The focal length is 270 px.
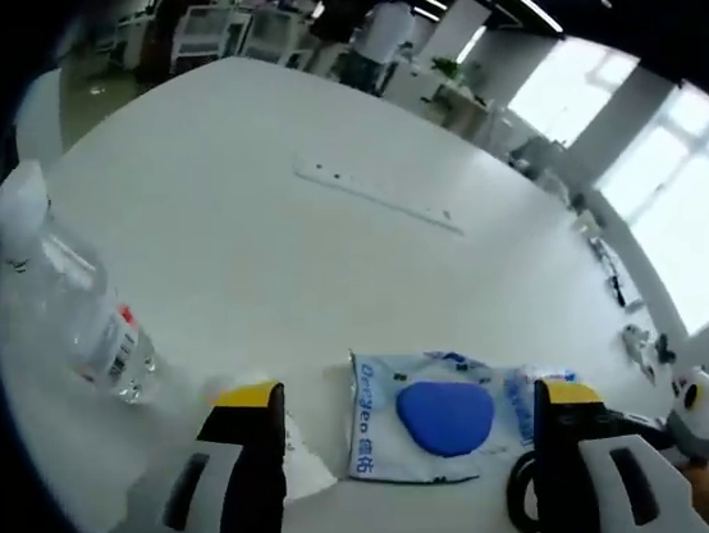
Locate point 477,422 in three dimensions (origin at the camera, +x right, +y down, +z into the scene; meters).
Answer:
(0.112, 0.151, 0.209)

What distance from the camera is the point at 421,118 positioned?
0.807m

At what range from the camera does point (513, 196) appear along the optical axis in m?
0.688

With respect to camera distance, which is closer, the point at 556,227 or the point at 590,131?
the point at 556,227

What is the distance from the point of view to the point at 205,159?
0.318 metres

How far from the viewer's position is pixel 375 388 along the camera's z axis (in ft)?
0.676

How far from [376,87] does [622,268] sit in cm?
275.1

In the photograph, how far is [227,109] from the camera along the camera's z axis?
0.419m

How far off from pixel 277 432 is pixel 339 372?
141 mm

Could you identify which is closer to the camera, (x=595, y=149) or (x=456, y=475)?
(x=456, y=475)

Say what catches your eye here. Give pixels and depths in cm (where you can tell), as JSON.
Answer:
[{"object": "white table", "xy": [284, 249], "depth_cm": 28.0}, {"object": "thin strip", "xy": [376, 194], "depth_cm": 40.4}, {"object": "clear water bottle", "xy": [73, 306]}]

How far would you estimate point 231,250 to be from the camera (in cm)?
25.4

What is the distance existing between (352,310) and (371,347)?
0.041 meters

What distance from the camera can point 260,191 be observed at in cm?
31.8

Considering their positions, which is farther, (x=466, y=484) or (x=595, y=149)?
(x=595, y=149)

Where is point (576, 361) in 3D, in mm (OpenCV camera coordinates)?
(380, 171, 335)

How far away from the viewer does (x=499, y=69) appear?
11.459ft

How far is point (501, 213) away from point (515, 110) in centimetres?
394.8
